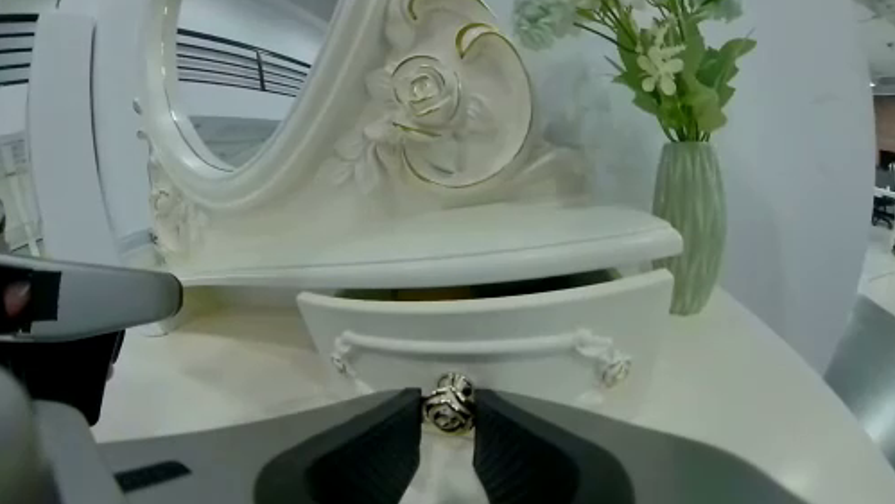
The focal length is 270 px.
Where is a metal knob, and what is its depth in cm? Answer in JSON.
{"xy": [447, 402], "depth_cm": 8.0}
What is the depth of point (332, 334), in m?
0.110
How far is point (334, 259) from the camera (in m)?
0.129
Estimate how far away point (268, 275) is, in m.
0.143
